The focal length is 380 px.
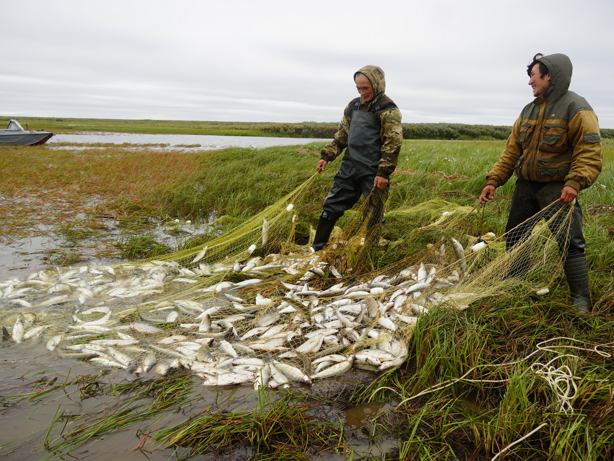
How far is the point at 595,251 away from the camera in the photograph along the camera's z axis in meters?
4.27

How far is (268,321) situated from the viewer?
11.6ft

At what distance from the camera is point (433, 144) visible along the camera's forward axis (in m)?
18.7

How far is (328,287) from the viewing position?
429 centimetres

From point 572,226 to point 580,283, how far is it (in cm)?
51

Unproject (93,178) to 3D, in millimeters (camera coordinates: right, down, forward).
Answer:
(-6918, -1674, 12131)

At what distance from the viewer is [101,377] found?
2.83 m

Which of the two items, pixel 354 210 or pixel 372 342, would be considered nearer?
pixel 372 342

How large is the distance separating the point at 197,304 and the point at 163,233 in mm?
3637

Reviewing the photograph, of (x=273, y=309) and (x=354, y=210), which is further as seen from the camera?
(x=354, y=210)

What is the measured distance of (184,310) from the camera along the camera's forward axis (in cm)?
376

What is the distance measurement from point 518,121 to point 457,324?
6.67ft

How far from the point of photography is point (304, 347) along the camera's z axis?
10.3 feet

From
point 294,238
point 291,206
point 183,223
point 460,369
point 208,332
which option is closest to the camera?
point 460,369

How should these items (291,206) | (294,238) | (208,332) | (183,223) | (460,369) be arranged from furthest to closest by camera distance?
1. (183,223)
2. (294,238)
3. (291,206)
4. (208,332)
5. (460,369)

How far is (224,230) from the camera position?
6489mm

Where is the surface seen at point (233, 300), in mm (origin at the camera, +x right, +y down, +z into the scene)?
(-770, 733, 3939)

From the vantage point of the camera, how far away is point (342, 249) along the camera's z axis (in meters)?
4.41

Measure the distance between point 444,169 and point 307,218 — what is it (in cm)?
491

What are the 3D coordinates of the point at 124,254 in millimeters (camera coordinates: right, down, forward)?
(-2834, 368, 5836)

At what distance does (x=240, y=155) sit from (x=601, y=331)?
13532mm

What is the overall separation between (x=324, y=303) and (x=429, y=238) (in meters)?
1.99

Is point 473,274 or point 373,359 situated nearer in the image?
point 373,359
